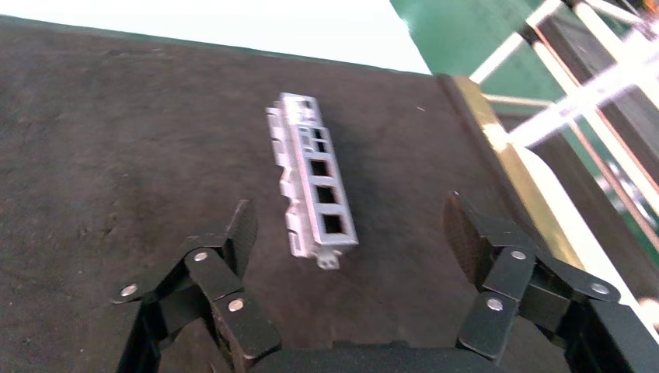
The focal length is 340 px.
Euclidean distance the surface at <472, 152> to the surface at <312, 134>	19.2 centimeters.
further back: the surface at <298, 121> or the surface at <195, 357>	The surface at <298, 121>.
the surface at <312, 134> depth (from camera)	24.6 centimeters.
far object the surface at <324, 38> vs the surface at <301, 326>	The surface at <324, 38>.
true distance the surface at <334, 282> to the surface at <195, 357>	9.2 centimeters.
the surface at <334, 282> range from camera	22.2 centimeters.
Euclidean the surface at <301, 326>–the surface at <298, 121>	14.0 centimeters.
